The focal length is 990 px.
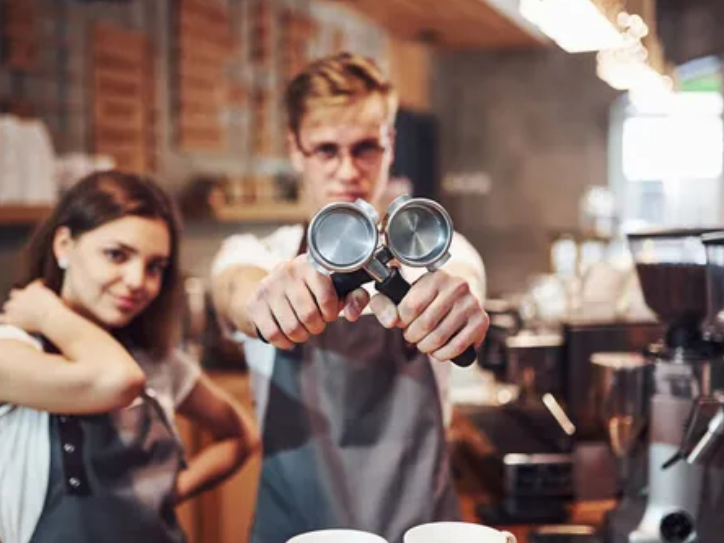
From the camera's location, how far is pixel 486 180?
30.6 ft

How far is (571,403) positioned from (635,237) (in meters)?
0.76

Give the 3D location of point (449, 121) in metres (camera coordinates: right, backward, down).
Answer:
(0.82, -9.41, -1.42)

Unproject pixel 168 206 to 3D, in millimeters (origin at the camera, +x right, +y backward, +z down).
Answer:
(-381, -1943, -129)

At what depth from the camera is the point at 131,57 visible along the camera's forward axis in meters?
4.54

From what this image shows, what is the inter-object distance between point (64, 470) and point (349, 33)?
5.90 meters

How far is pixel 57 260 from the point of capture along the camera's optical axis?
1913 mm

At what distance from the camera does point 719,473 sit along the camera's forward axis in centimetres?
177

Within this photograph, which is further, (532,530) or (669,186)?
(669,186)

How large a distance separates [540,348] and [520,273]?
6.71 metres

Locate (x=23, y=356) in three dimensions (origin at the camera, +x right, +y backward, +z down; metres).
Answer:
(-0.59, -1.71, 0.15)

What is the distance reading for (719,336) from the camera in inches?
72.6

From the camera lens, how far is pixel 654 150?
9.23 metres

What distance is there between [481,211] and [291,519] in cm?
766

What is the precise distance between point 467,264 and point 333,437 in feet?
1.34

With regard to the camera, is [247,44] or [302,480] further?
[247,44]

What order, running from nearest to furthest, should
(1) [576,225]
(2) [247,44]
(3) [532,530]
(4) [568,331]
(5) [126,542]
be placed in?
(5) [126,542] → (3) [532,530] → (4) [568,331] → (2) [247,44] → (1) [576,225]

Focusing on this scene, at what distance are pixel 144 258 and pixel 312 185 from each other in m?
0.35

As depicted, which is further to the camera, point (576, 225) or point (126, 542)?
point (576, 225)

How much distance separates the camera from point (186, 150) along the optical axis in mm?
5105

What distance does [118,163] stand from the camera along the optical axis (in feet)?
14.6

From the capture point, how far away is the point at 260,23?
587 centimetres

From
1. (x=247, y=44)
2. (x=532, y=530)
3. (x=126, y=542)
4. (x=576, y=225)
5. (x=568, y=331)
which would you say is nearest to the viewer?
(x=126, y=542)
